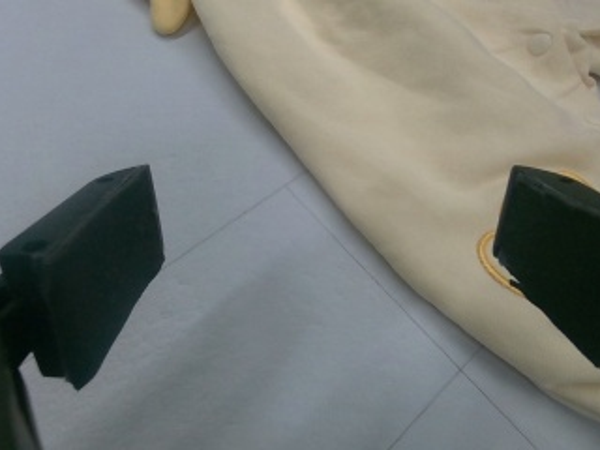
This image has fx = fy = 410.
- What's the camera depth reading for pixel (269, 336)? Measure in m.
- About 0.138 m.
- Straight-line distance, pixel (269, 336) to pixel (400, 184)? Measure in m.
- About 0.074 m.
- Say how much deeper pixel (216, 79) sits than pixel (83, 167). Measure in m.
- About 0.027 m.
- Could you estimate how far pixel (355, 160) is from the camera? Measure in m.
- About 0.159 m.
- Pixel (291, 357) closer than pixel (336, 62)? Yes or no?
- Yes.
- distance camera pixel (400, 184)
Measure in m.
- About 0.155 m.
